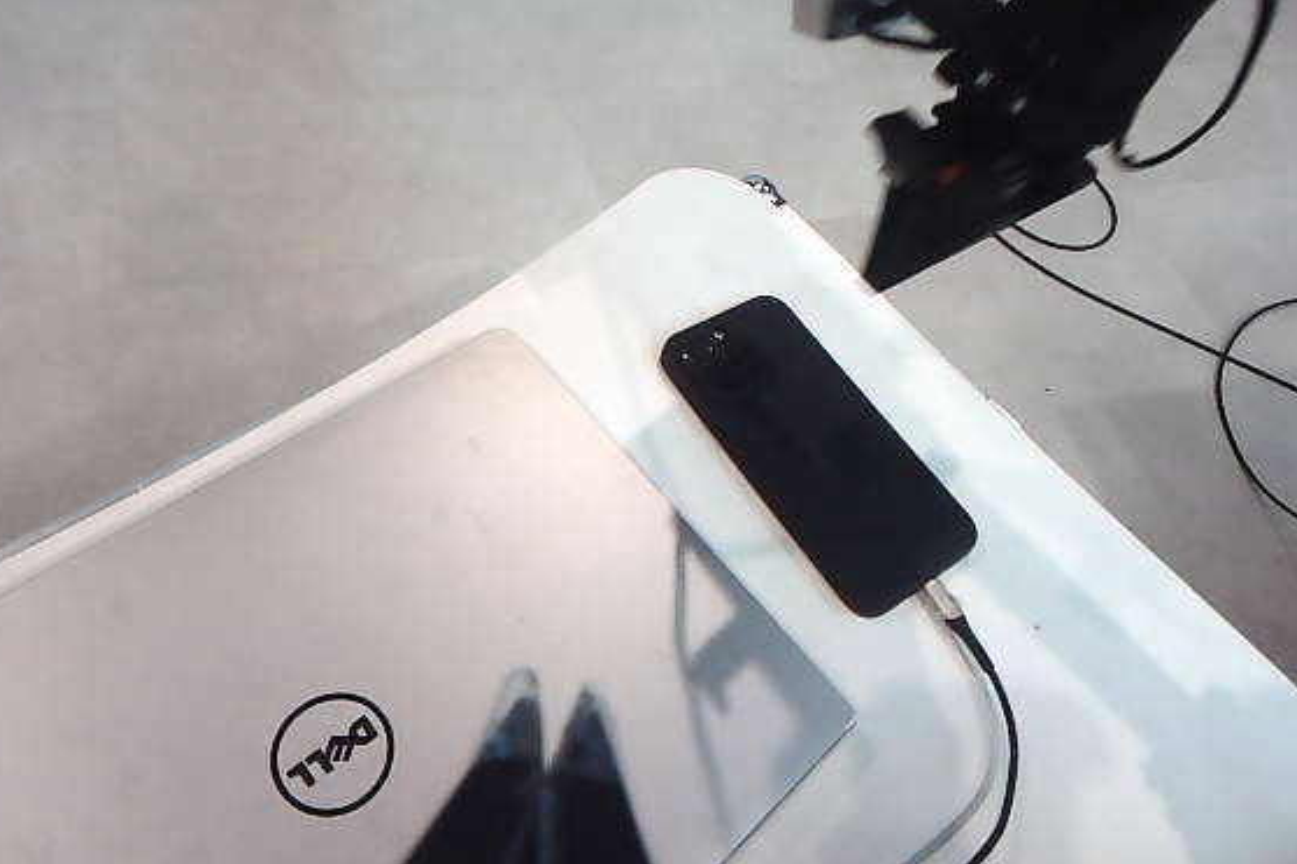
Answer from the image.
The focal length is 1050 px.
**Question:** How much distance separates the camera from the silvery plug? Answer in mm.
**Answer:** Approximately 472 millimeters.

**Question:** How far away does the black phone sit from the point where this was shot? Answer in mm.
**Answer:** 496 millimeters, roughly.

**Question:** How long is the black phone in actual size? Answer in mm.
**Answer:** That's around 161 millimeters.

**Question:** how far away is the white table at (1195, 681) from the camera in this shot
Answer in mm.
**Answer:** Roughly 481 millimeters from the viewpoint.

